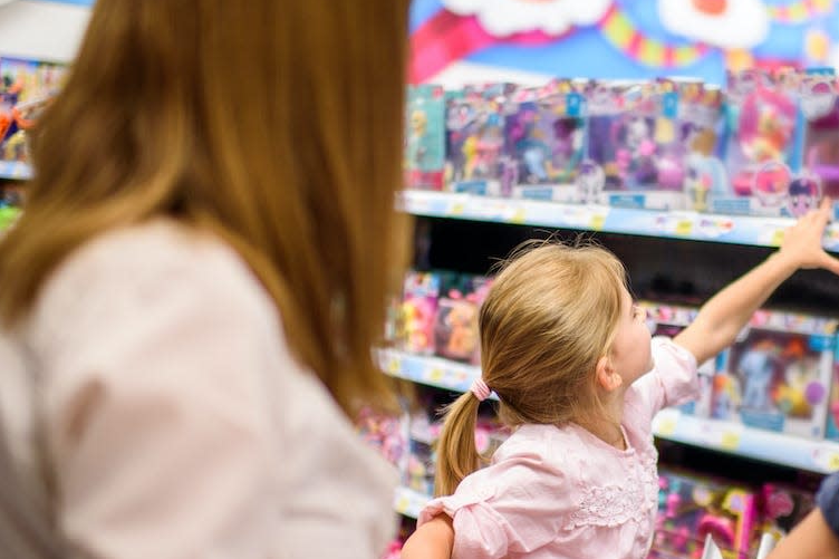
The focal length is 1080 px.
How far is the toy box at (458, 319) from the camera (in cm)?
286.7
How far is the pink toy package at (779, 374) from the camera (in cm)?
225.0
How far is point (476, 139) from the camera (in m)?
2.91
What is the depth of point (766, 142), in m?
2.25
